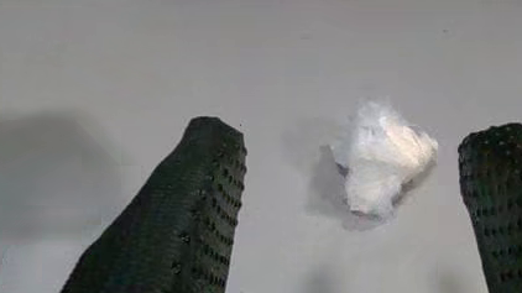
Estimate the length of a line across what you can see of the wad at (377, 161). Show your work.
Actual size ≈ 5.2 cm
Edges: (346, 203), (406, 123)
Size in the image = sqrt((406 - 346)^2 + (203 - 123)^2) = 100 px
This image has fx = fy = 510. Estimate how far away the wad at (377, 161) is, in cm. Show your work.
Depth = focal length * actual size / size in the image = 510 * 5.2 / 100 = 26.5 cm
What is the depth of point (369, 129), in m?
0.260
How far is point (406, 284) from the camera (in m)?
0.226
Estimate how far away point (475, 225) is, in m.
0.099
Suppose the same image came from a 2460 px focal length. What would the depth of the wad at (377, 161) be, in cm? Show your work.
Depth = focal length * actual size / size in the image = 2460 * 5.2 / 100 = 127.9 cm
